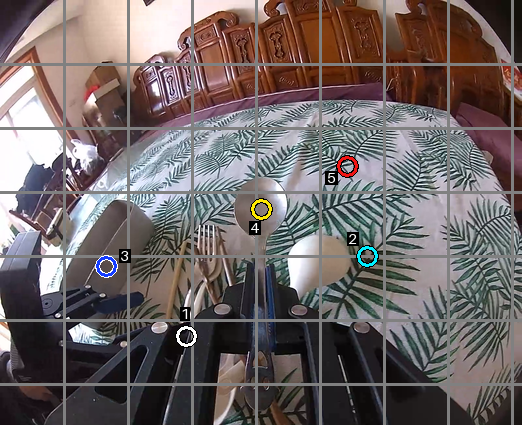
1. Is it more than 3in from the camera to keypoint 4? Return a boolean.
True
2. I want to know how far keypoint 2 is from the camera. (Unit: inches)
6.5in or so.
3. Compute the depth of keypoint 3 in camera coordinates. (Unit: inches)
Looks like 8.2in.
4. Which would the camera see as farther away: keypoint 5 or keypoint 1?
Probably keypoint 5.
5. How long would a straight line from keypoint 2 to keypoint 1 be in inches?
About 6.3in.
